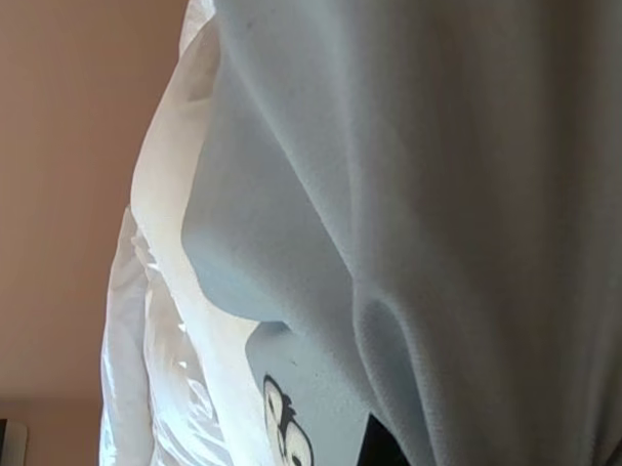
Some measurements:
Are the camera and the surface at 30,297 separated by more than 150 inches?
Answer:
No.
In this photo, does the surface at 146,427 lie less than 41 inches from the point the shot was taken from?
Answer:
No.
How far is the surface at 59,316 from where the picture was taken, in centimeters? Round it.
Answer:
292 centimeters.
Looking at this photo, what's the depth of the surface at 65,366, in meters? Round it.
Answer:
3.08 meters.
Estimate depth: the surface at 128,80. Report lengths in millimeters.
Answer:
2408 millimeters.
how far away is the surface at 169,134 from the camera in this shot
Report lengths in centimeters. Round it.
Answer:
111 centimeters.
